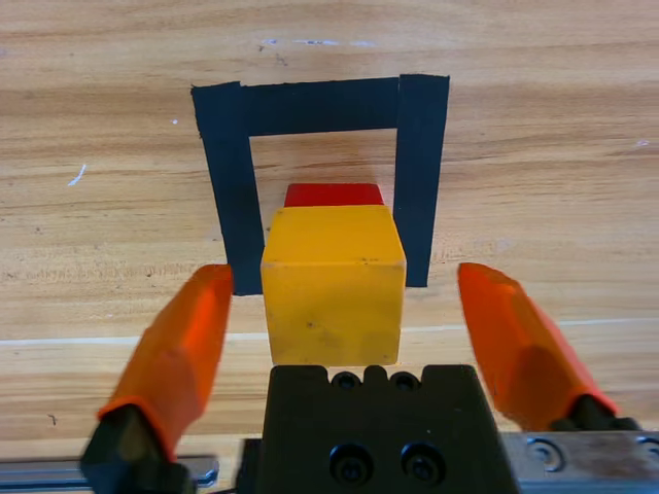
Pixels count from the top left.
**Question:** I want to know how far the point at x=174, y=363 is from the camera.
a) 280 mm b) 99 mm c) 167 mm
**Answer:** b

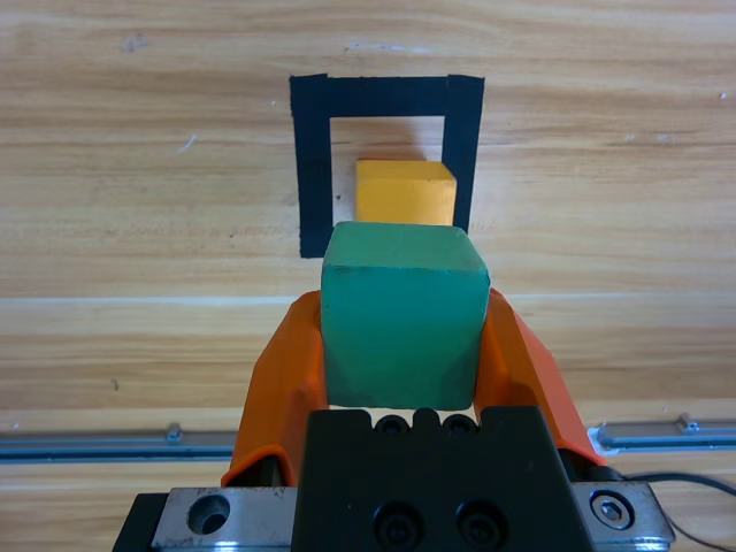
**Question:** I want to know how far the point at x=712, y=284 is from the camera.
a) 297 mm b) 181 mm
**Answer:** a

